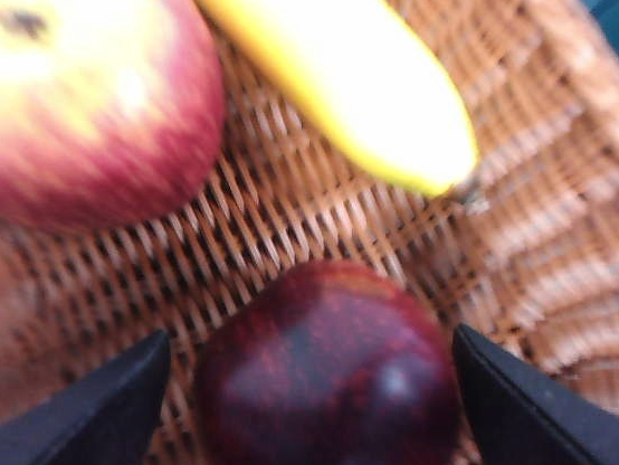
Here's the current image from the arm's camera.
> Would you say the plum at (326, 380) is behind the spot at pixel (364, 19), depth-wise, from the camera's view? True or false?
false
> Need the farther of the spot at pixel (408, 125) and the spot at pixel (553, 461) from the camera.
the spot at pixel (408, 125)
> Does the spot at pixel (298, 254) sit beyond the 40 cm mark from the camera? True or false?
false
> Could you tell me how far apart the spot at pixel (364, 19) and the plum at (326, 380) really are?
9.2 cm
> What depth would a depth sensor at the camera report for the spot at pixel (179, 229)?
16.3 cm
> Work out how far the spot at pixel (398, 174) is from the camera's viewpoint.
13.6 cm
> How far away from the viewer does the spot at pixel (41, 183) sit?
10.6 cm
